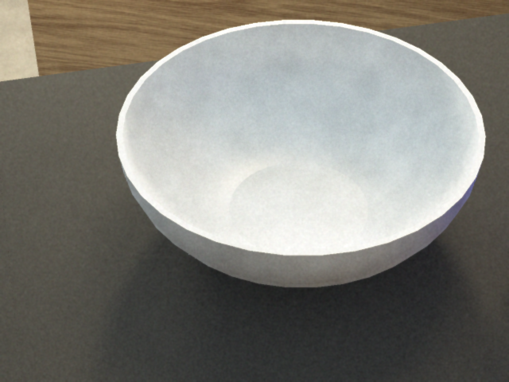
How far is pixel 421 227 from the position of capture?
571 mm

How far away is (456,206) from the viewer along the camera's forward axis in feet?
1.924

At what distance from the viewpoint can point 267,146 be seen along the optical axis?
2.281 feet

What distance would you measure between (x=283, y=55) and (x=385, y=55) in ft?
0.184

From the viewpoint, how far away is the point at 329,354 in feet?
1.948

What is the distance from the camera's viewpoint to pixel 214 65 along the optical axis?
2.257 feet

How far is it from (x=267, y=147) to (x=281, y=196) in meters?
0.037

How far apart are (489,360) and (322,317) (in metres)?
0.081

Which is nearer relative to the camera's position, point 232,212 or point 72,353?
point 72,353

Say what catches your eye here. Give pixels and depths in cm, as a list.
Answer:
- bowl (300, 150): 69.3 cm

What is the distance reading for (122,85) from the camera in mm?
746

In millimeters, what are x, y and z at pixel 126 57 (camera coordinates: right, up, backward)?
(-140, 146, -1400)

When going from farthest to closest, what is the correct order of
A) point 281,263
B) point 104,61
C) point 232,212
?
1. point 104,61
2. point 232,212
3. point 281,263

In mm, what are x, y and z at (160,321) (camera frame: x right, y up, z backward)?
(-45, -62, -610)

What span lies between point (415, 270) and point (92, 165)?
18.6 cm

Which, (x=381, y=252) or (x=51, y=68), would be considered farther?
(x=51, y=68)

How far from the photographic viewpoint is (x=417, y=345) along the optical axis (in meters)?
0.597

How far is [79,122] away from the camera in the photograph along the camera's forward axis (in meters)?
0.722
